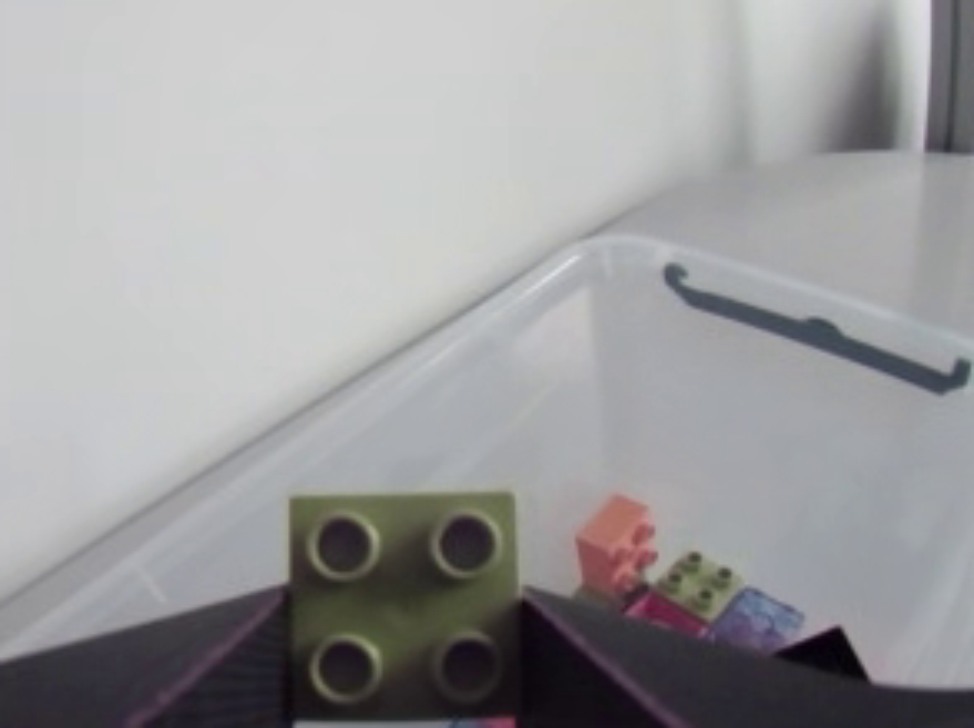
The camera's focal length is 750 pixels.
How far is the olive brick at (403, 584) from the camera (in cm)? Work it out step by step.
Real span ≈ 3.1 cm
Edges: (403, 493), (403, 719)
Apparent span = 719 − 493 = 226 px
Depth = focal length × real span / apparent span = 750 × 3.1 / 226 = 10.3 cm
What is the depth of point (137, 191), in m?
0.42
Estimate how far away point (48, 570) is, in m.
0.47
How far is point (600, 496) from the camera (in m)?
0.32
